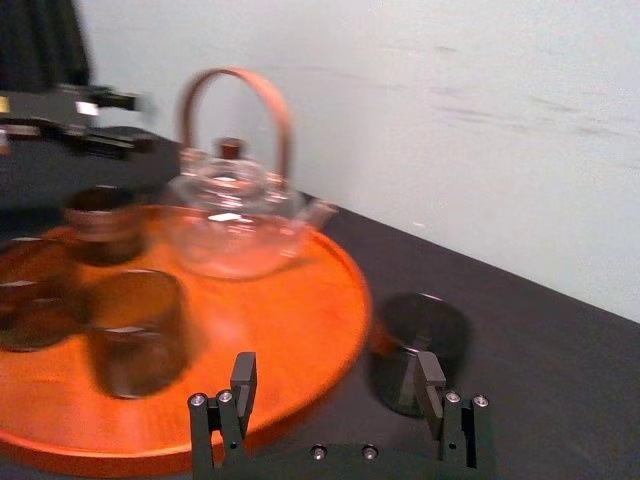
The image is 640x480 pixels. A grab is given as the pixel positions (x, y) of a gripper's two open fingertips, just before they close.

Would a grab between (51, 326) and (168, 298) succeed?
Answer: No

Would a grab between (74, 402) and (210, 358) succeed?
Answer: No

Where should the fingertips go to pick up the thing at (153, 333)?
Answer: [[62, 347], [200, 317]]

